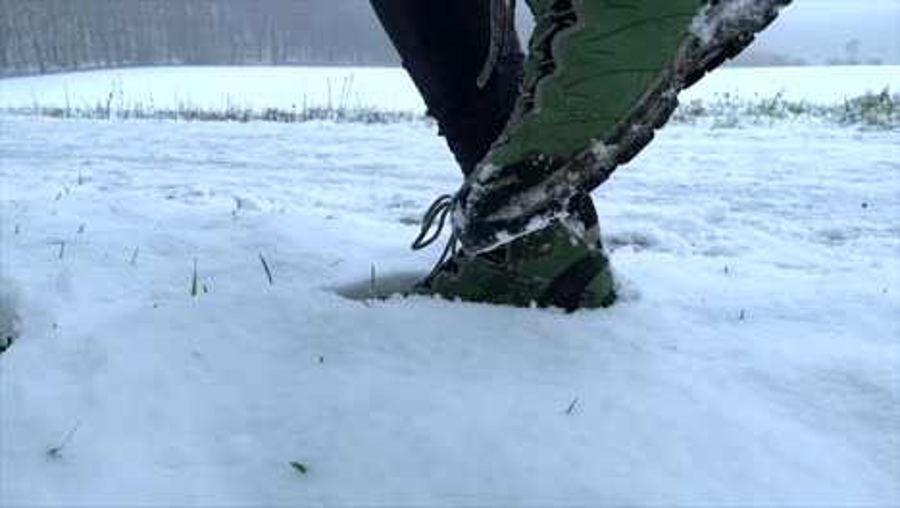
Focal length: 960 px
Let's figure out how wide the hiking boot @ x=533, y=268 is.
about 0.09 m
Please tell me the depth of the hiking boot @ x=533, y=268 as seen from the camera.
about 1.24 m
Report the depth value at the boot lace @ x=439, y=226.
about 1.28 m
